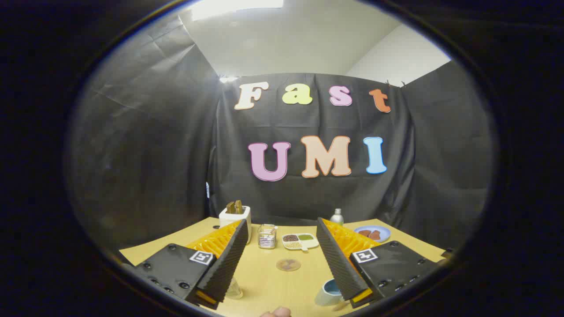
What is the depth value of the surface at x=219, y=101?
About 104.8 centimeters.
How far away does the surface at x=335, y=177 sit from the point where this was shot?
About 96.0 centimeters.
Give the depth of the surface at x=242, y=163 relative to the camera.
About 102.9 centimeters.
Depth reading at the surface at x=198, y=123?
About 80.4 centimeters.
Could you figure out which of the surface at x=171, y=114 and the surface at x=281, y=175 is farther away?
The surface at x=281, y=175.
